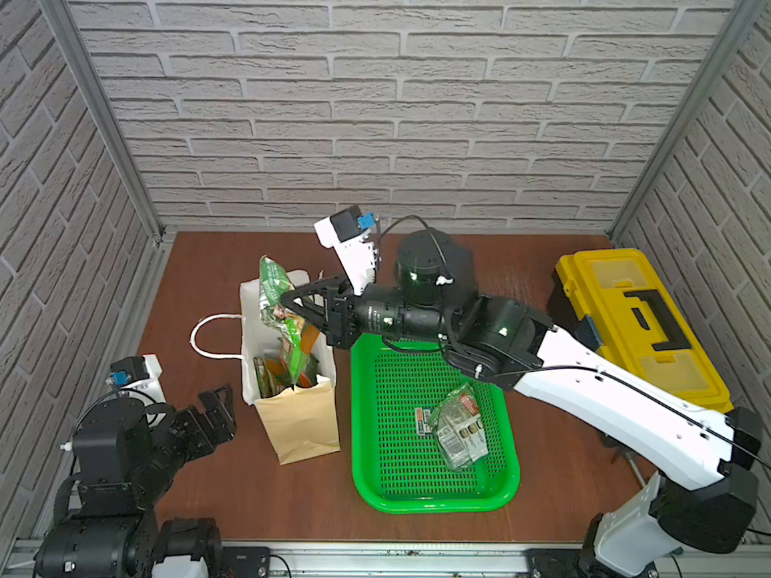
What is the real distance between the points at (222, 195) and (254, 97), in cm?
28.4
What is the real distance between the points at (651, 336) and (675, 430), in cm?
47.5
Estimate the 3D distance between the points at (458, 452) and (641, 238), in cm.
71.8
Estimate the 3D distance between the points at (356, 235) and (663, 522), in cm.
41.1
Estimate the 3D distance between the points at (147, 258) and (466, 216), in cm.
82.1
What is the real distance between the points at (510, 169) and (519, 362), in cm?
78.4
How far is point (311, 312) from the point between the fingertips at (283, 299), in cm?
3.7
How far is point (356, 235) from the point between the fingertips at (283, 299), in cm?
13.4
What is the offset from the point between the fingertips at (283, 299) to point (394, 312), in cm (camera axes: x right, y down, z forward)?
13.0, 1.2, -6.0
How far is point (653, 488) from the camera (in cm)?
53.0
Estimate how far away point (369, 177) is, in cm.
114.4
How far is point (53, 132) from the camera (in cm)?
85.6
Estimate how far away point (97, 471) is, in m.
0.448
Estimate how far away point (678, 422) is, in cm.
42.8
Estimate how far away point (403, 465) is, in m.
0.864
